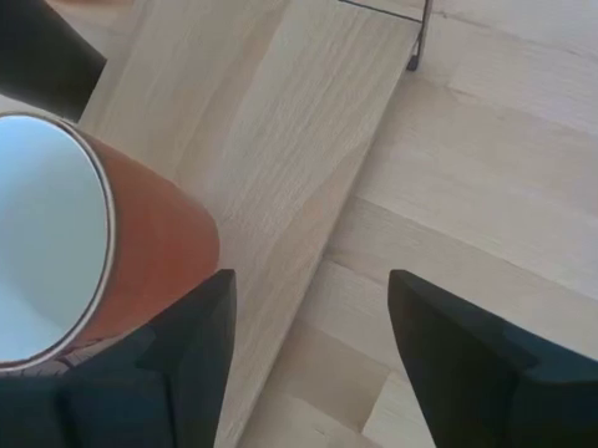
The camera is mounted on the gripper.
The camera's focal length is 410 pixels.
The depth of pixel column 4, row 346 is 14 cm.
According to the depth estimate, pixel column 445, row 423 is 8 cm from the camera.
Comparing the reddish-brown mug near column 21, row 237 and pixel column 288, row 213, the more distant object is pixel column 288, row 213.
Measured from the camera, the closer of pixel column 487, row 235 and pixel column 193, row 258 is pixel column 193, row 258.
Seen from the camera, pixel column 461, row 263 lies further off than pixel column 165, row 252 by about 9 cm.
